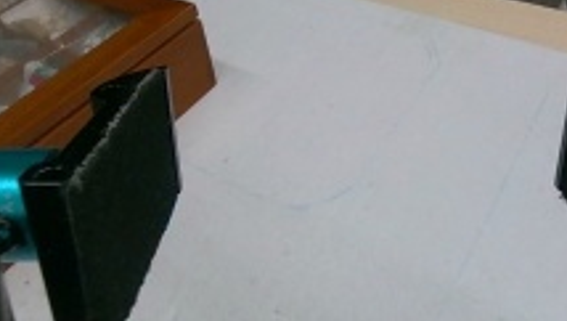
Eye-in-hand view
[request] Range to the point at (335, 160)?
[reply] 13.1 in
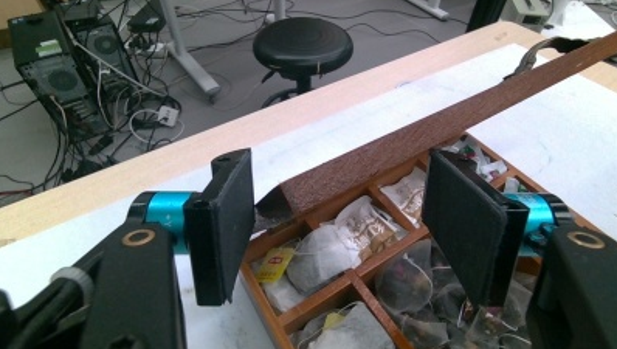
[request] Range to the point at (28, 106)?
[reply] 60.1 in
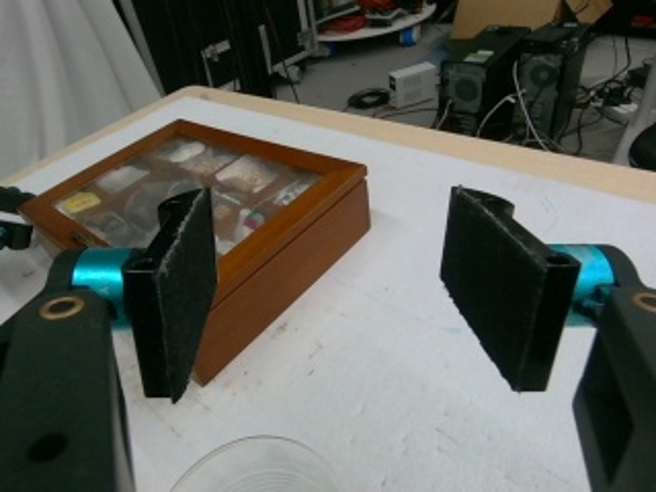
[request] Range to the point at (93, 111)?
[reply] 66.2 in
